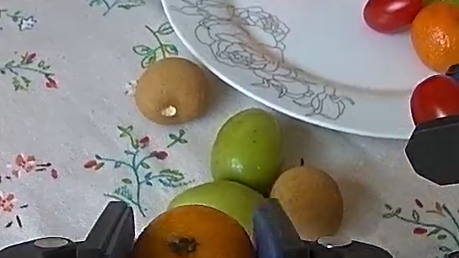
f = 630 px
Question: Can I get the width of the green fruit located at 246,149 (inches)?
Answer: 1.0 in

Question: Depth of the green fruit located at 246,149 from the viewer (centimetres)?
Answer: 22.7 cm

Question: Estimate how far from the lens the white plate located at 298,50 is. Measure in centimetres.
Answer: 29.0 cm

